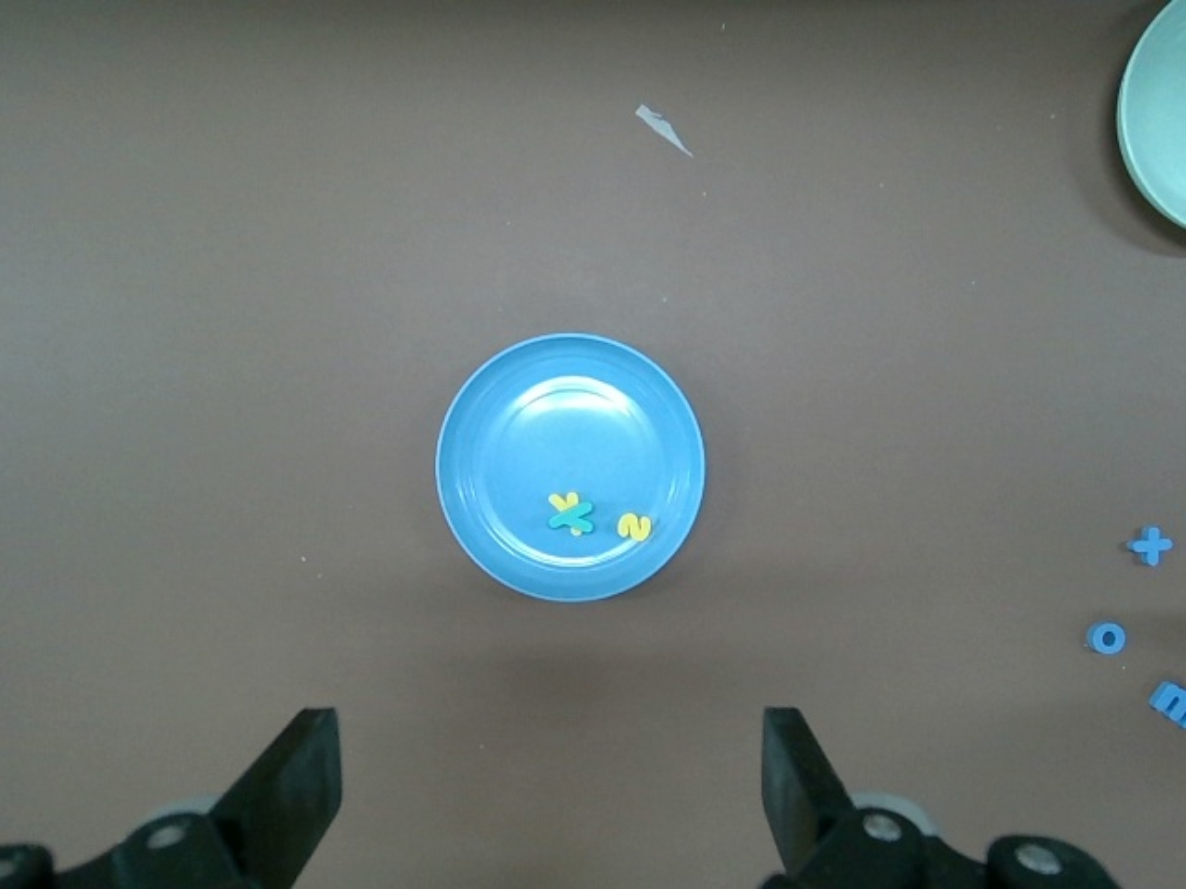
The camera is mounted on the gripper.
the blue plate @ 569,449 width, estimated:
196 millimeters
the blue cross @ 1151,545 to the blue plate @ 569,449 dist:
451 millimeters
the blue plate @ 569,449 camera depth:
544 millimeters
